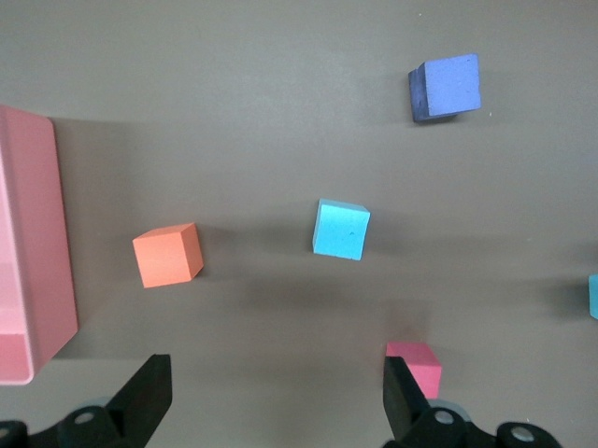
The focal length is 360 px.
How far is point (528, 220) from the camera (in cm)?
48.7
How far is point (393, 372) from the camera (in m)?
0.135
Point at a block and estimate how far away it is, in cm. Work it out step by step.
Location: (341, 221)
Endpoints: (316, 225), (365, 234)
Size in the image = √((365 − 316)² + (234 − 225)²) = 50 px
Physical size ≈ 6.0 cm
Depth = focal length × physical size / size in the image = 360 × 6.0 / 50 = 43.2 cm
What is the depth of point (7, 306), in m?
0.509
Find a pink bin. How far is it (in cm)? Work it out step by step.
Location: (38, 313)
Endpoints: (38, 116), (38, 370)
Size in the image = 370 − 116 = 254 px
Physical size ≈ 30.4 cm
Depth = focal length × physical size / size in the image = 360 × 30.4 / 254 = 43.1 cm
